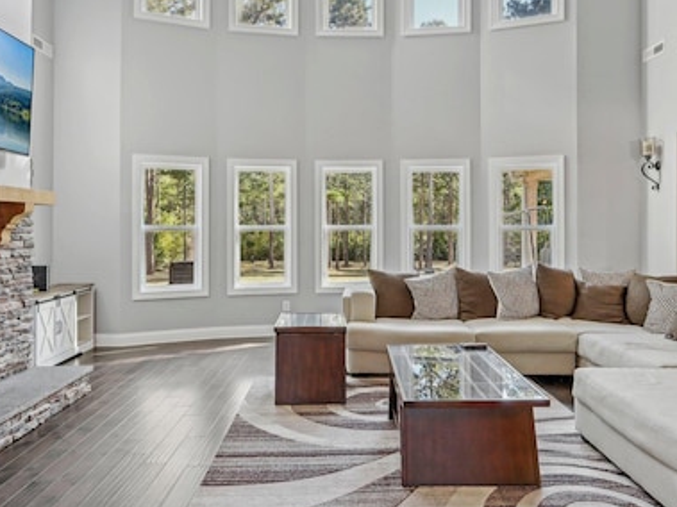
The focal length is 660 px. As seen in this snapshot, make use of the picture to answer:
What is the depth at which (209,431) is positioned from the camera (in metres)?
4.36

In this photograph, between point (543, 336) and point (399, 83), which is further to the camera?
point (399, 83)

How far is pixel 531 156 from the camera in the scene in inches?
295

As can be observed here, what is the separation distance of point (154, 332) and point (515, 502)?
509cm

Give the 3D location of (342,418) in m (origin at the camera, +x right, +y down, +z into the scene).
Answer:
(0.03, 1.13, 4.57)

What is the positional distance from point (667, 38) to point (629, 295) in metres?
2.77

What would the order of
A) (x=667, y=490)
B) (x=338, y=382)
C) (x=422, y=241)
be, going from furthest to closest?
(x=422, y=241)
(x=338, y=382)
(x=667, y=490)

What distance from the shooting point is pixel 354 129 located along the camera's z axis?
7.81m

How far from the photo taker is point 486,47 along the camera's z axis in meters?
7.65

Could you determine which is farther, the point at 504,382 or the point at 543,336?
the point at 543,336

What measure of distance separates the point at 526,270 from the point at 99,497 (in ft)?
14.0

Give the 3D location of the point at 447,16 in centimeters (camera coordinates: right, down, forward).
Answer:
(131, -284, 776)

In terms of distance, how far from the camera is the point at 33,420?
4397 millimetres

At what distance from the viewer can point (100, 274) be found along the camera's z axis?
7.17 metres

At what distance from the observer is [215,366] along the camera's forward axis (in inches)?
245

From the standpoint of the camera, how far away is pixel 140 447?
13.3ft

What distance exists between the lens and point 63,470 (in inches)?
145

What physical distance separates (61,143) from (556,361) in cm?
547

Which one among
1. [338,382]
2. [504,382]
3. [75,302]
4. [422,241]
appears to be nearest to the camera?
[504,382]

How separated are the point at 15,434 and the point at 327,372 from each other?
6.86 feet

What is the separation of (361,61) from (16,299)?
4649 mm

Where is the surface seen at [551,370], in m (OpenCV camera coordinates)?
(1.81, 0.99, 5.64)

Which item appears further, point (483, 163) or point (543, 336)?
point (483, 163)
